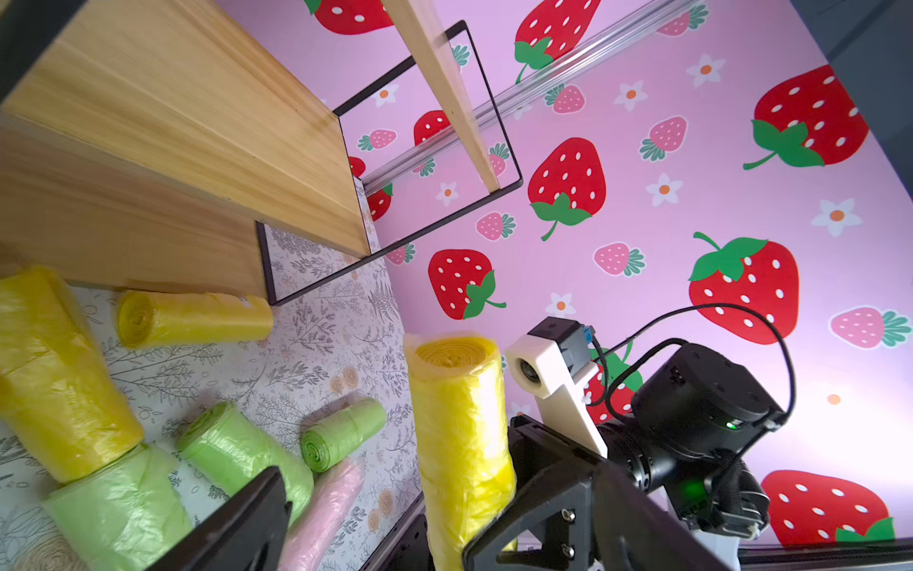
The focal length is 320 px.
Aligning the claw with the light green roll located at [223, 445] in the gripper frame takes 8.0 in left and 6.3 in down.
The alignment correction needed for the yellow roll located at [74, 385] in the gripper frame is 10.0 in left and 2.4 in down.
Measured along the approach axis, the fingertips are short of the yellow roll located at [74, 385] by 4.2 in.
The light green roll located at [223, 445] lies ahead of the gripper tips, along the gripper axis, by 5.6 in.
